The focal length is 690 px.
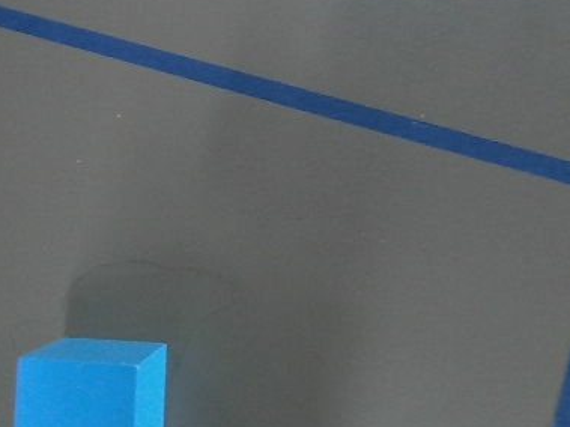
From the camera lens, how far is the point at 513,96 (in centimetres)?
31.3

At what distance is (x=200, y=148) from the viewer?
324 mm

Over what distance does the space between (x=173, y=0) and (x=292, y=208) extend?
4.48 inches

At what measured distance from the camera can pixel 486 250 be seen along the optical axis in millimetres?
315

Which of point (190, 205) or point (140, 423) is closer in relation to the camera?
point (140, 423)

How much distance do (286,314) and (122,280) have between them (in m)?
0.078

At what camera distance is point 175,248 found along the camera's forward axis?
0.325 m

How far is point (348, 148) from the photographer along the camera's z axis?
1.045 feet

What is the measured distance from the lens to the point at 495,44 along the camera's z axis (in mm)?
313

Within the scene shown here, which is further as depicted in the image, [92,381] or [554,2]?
[554,2]

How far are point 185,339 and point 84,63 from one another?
139 mm

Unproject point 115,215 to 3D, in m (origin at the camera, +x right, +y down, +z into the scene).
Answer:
(-0.080, 0.001, 0.327)

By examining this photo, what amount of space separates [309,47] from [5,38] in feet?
0.483

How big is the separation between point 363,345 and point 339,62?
0.427ft

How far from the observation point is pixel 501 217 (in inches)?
12.36

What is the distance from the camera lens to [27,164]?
0.330 metres

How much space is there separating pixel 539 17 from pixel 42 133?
0.780 feet

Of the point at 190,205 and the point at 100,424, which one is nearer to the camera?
the point at 100,424

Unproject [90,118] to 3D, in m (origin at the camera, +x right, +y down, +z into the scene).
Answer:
(-0.092, -0.045, 0.327)

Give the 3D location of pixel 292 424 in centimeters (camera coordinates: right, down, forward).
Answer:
(0.3, 9.6, 32.2)

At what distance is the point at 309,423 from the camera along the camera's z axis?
322 millimetres
